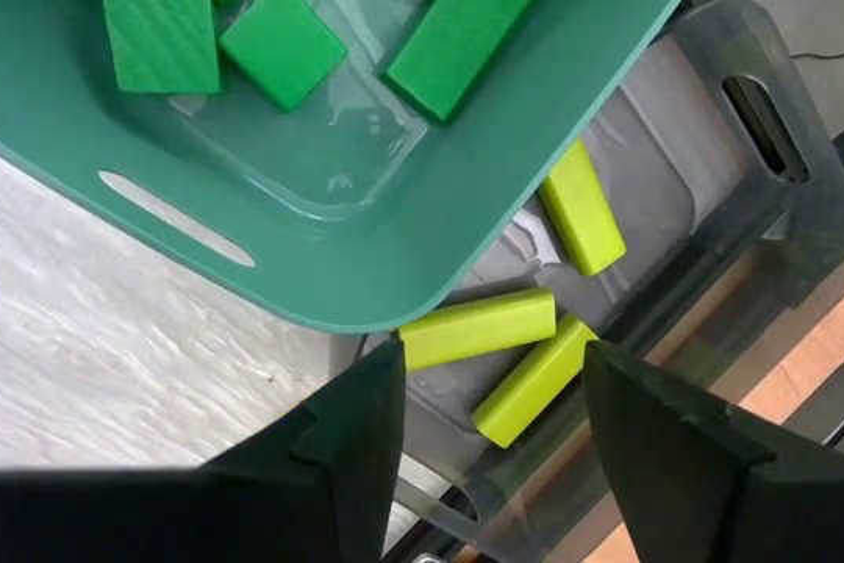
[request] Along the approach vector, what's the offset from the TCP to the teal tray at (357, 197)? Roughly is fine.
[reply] 12cm
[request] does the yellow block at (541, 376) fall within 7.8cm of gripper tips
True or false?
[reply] false
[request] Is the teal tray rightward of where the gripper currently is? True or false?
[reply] false
